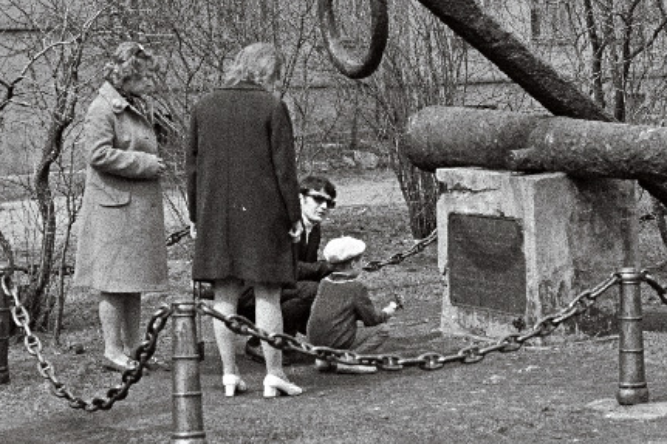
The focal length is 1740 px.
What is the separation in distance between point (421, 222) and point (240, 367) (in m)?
5.63

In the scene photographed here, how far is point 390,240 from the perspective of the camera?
15901 millimetres

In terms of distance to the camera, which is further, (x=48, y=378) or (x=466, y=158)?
(x=466, y=158)

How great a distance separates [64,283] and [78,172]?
6.96 ft

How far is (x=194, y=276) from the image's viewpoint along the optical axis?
8.62 meters

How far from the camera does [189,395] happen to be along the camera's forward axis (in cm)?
707

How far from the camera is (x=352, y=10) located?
16.7 metres

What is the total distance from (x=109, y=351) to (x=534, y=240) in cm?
248

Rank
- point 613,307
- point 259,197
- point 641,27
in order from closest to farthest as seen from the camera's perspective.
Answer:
point 259,197 → point 613,307 → point 641,27

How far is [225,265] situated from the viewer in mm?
8390

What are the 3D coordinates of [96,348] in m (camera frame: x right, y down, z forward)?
(-1.42, 0.76, 10.49)

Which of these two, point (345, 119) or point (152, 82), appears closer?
point (152, 82)

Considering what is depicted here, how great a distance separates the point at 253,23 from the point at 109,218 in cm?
653

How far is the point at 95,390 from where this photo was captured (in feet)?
29.9

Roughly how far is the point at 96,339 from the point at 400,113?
205 inches

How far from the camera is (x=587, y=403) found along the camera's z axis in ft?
27.5

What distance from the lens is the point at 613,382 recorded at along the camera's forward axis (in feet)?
29.2

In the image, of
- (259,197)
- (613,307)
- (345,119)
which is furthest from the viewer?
(345,119)

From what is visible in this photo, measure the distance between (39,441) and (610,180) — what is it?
12.9 ft

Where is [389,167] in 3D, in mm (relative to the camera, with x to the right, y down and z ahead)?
(535, -520, 16671)

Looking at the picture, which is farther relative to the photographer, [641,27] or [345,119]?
[345,119]

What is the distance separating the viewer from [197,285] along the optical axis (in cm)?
946

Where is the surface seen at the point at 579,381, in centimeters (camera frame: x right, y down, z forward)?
(128, 83, 901)
